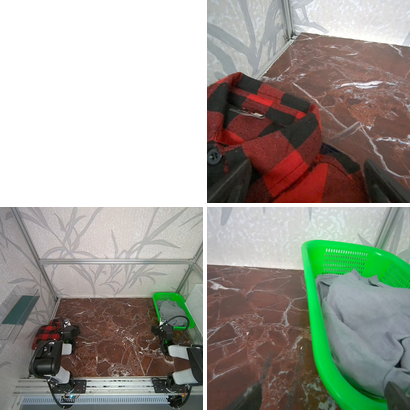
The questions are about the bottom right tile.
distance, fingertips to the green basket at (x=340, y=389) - 16 millimeters
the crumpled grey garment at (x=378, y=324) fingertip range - 180 millimeters
